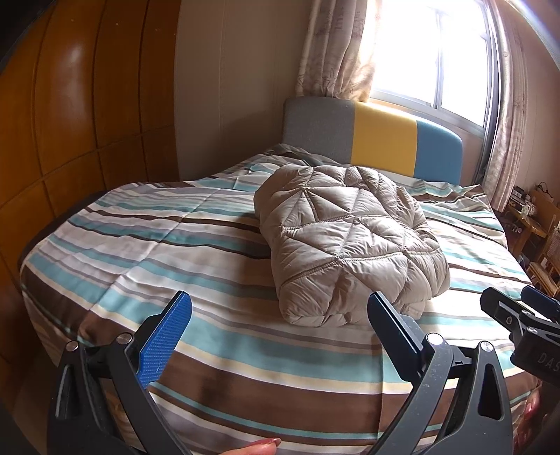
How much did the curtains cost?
Can't tell from the photo
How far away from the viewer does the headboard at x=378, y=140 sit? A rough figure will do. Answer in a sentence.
It's roughly 994 millimeters from the lens.
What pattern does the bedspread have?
Stripes
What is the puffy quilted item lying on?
The bed
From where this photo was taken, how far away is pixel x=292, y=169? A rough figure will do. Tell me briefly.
440 millimeters.
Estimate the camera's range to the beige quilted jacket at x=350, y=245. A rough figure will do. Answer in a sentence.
It's 267 millimeters away.
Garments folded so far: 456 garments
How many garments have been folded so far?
456 garments
